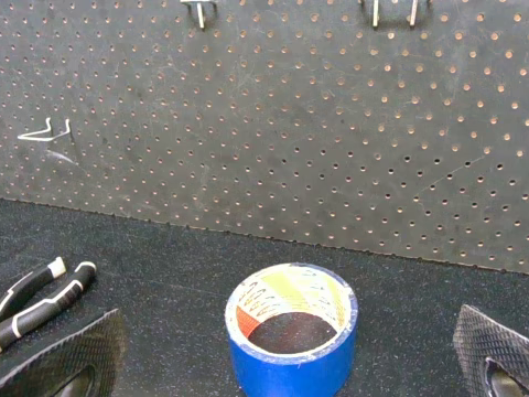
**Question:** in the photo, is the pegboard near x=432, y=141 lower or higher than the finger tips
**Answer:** higher

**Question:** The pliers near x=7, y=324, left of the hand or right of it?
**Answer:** left

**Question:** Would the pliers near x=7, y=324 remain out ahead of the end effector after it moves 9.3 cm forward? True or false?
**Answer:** true

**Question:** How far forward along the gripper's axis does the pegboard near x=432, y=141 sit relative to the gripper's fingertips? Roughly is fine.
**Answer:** around 23 cm

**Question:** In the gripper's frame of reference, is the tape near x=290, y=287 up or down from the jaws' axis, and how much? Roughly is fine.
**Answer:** down: 12 cm

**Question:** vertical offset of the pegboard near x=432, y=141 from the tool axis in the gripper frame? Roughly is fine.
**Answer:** down: 3 cm

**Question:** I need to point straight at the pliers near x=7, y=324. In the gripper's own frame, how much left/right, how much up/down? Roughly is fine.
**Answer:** left: 23 cm, then down: 15 cm

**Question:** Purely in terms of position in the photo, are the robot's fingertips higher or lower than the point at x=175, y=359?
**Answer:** higher

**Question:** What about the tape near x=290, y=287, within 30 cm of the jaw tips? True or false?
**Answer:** true

